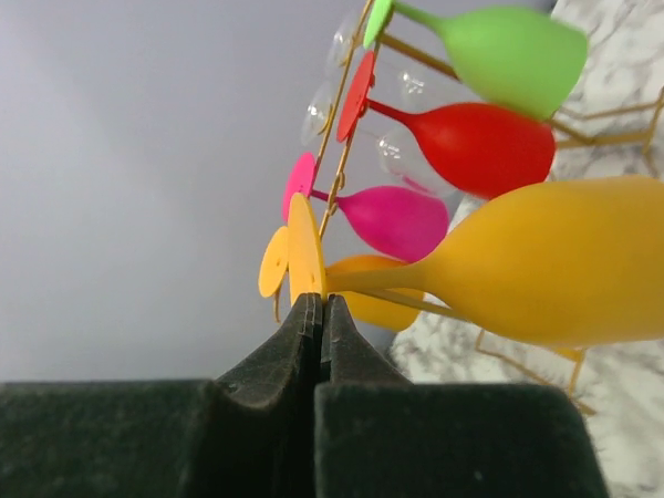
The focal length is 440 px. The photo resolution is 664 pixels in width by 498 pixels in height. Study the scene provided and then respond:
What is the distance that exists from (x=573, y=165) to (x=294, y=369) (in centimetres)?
59.1

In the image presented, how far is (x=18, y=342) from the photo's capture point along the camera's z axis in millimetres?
784

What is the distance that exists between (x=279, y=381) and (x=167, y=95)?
2.331ft

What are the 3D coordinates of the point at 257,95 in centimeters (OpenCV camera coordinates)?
(-12.2, -25.0, 70.8)

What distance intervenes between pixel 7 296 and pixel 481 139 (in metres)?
0.810

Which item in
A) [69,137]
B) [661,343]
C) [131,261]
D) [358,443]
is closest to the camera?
[358,443]

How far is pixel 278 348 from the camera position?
94 millimetres

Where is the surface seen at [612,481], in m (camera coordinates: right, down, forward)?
(0.269, 0.223, 0.405)

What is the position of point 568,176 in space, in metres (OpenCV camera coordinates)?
(0.312, -0.096, 0.560)

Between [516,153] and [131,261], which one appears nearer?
[516,153]

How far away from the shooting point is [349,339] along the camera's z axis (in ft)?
0.322

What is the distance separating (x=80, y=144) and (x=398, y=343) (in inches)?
25.93

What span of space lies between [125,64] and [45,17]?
114 mm

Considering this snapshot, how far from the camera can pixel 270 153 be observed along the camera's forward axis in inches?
29.26

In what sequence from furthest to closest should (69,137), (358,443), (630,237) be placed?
1. (69,137)
2. (630,237)
3. (358,443)

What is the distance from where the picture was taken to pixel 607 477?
0.412 metres

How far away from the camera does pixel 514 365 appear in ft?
1.840

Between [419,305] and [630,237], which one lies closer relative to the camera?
[630,237]

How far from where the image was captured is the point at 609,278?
16.7 cm

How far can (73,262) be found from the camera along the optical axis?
2.465 ft

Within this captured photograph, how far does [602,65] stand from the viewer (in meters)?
0.555

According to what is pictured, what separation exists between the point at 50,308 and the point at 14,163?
256mm

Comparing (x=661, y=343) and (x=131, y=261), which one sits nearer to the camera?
(x=661, y=343)
